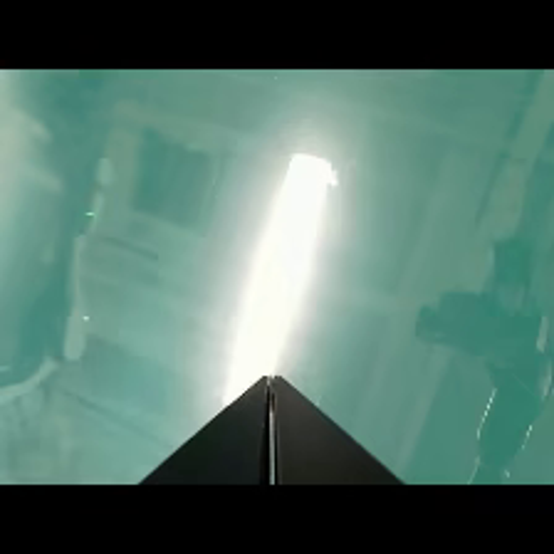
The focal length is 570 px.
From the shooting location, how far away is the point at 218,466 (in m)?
0.112

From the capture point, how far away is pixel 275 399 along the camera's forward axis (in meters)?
0.150

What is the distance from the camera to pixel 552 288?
0.321 m

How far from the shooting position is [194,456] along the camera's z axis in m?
0.116

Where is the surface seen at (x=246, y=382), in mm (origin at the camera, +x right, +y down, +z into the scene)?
(4, 52, 399)

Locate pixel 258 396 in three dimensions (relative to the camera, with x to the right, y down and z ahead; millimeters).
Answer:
(5, 24, 149)

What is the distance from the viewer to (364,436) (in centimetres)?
37.1

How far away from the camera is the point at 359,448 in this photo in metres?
0.119

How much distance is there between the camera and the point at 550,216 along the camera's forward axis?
31.8 cm

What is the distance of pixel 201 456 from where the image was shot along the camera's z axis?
11.6cm

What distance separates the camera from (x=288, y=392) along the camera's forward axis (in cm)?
15.7
